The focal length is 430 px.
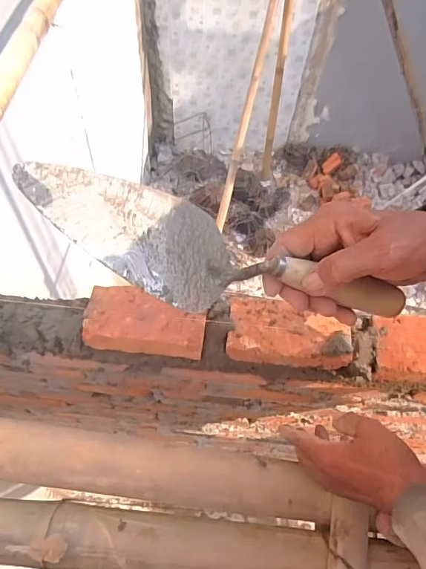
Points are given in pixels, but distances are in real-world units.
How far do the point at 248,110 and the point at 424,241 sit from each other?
233.5cm

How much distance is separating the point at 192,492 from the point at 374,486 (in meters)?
0.185

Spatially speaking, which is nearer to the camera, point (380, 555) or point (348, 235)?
point (348, 235)

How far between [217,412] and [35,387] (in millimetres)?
313

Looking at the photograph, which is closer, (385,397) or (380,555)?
(380,555)

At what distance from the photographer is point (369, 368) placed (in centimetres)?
53.4

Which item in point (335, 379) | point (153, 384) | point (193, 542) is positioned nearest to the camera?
point (193, 542)

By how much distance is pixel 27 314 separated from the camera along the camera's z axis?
571 mm

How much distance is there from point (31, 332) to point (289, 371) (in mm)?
346

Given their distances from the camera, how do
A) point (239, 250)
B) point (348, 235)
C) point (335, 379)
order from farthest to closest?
point (239, 250) → point (335, 379) → point (348, 235)

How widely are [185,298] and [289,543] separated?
298 mm

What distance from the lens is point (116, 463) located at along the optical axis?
0.450 meters

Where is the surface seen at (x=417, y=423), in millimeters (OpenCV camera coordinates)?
(338, 229, 706)

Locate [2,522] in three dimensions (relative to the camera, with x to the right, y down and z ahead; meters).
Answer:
(-0.207, 0.234, 0.421)

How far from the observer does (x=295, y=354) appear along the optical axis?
52.6 cm

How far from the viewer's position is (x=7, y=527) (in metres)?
0.420

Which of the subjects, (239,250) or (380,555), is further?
(239,250)

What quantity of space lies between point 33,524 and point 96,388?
28.1 cm

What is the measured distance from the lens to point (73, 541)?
0.422m

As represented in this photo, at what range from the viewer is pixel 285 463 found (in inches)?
18.76

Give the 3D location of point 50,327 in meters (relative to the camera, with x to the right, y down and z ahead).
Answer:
(-0.216, 0.057, 0.565)

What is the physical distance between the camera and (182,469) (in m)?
0.454

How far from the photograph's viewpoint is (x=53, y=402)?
0.799m
